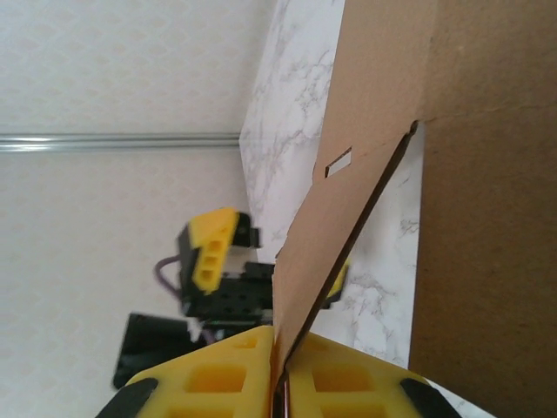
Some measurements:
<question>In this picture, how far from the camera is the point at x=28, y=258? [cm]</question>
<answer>Looks like 73.4 cm.</answer>
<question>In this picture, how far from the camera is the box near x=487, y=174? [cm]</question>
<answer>Looks like 11.6 cm.</answer>
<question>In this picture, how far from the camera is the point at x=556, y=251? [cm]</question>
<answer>Looks like 10.1 cm.</answer>
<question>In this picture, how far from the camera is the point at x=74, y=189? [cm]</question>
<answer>Looks like 81.7 cm.</answer>
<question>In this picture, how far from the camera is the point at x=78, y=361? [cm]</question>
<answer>Looks like 69.0 cm.</answer>
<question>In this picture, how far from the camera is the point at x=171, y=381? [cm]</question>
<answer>Looks like 6.3 cm.</answer>
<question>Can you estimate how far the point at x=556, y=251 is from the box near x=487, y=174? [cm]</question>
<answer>Around 3.1 cm.</answer>
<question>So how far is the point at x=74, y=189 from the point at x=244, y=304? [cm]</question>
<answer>Around 71.5 cm, point to point.</answer>
